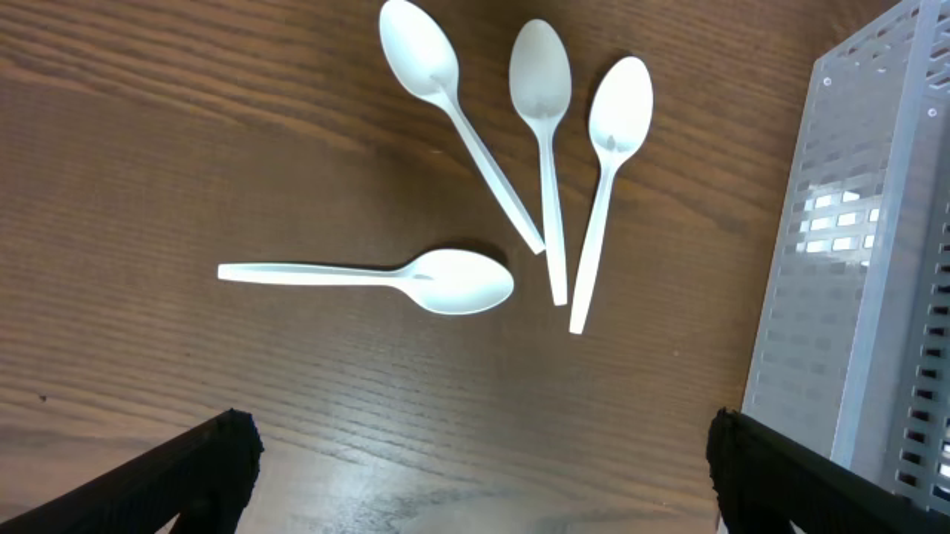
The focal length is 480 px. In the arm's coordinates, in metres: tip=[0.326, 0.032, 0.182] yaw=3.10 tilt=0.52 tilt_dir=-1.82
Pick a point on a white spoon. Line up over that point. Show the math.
White spoon: pixel (456, 282)
Where the gripper would land: (438, 339)
Error right in the picture ≈ 0.010 m
Error up in the picture ≈ 0.034 m
Picture right, in the arm's axes = (cos(yaw), sin(yaw)) = (cos(3.10), sin(3.10)) = (-0.999, 0.042)
Picture up, in the arm's axes = (-sin(yaw), cos(yaw)) = (-0.042, -0.999)
Move = error right * picture right + error up * picture up = 0.010 * (-0.999, 0.042) + 0.034 * (-0.042, -0.999) = (-0.011, -0.034) m
Target = tip + move = (0.326, 0.032) + (-0.011, -0.034) = (0.315, -0.002) m
Distance to move = sqrt((-0.011)^2 + (-0.034)^2) = 0.036 m
Lined up already (within 0.02 m)? 0.036 >= 0.02, so no
